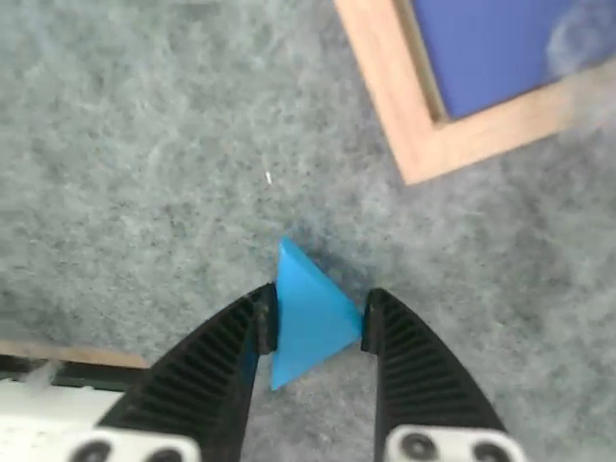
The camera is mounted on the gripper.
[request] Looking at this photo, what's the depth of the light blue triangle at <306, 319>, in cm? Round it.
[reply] 11
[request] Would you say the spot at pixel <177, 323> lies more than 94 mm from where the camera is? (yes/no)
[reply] yes
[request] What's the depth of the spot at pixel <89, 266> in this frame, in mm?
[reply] 124
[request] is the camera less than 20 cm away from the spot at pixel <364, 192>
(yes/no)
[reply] yes
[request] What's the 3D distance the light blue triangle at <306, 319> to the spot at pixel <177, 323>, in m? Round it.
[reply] 0.05
